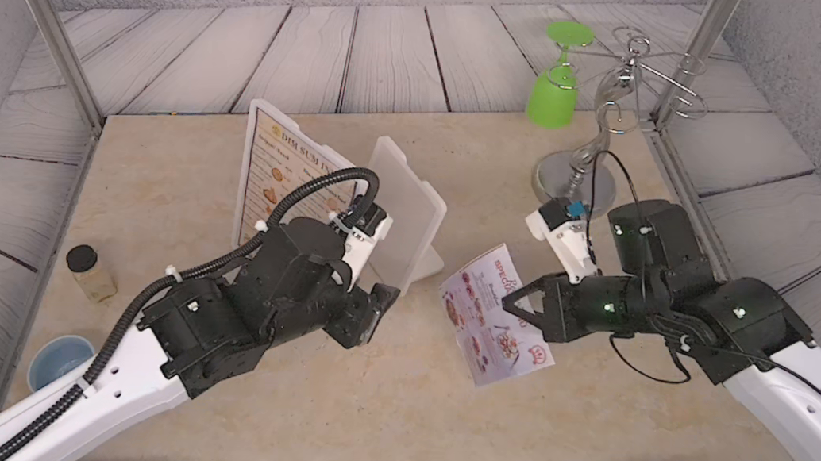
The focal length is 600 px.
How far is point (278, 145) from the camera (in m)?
0.853
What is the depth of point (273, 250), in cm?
49.9
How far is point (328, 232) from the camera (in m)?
0.539
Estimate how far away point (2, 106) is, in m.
0.952
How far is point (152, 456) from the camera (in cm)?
82.1
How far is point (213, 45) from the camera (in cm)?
114.1
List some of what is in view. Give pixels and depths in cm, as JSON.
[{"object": "small black-capped glass bottle", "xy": [82, 259], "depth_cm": 91.0}, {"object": "green plastic wine glass", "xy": [553, 94], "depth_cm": 102.4}]
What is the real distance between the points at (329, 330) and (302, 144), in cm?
28.0
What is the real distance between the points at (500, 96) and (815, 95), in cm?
52.1
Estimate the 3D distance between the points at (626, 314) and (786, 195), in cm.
53.4
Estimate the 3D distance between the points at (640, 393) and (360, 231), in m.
0.568
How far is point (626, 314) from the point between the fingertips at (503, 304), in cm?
15.0
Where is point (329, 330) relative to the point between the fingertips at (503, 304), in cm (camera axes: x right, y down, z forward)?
-20.3, 0.6, -8.7
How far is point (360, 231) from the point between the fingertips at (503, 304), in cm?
23.2
